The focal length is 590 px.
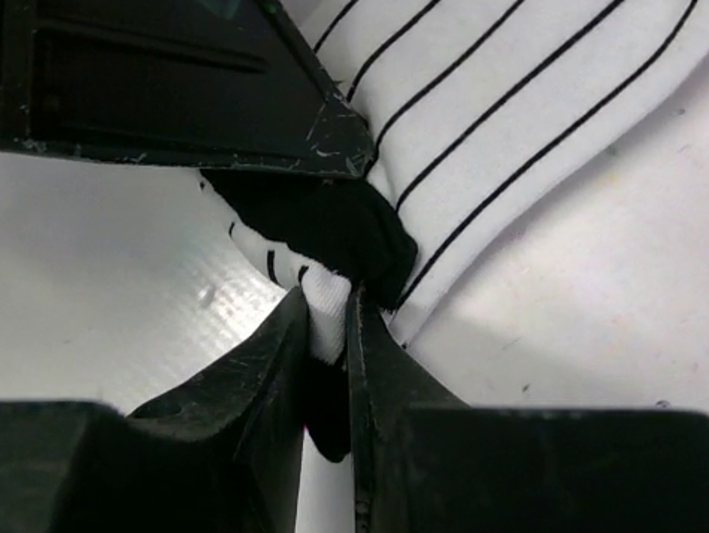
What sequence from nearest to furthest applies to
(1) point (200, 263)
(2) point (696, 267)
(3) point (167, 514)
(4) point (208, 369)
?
(3) point (167, 514)
(4) point (208, 369)
(2) point (696, 267)
(1) point (200, 263)

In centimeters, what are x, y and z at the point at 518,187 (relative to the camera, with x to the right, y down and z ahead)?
(4.1, -2.0, 14.6)

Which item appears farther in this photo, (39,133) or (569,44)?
(569,44)

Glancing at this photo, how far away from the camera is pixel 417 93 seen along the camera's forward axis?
0.155 metres

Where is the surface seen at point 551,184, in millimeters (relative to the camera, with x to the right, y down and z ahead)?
(49, -20, 144)

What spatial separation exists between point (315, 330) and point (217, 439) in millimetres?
86

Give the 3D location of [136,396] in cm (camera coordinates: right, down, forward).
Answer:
(-6.3, 3.7, 17.1)

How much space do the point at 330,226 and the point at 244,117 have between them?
0.114ft

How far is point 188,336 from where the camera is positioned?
169mm

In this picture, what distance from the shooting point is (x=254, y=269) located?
166 mm

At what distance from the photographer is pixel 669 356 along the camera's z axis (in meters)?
0.140

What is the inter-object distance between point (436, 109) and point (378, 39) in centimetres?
2.7

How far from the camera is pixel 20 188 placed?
0.186m

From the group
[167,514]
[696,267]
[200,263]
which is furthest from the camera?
[200,263]

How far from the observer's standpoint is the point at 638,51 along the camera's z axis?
0.463 feet

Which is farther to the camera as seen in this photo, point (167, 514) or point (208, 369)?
point (208, 369)

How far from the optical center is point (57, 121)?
108 millimetres

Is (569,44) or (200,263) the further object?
(200,263)

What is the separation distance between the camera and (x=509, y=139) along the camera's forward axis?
0.148 m

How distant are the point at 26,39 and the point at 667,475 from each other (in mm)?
111

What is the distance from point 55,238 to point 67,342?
0.107ft

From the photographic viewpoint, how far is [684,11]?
13.8 cm

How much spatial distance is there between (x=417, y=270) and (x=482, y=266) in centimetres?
1.7
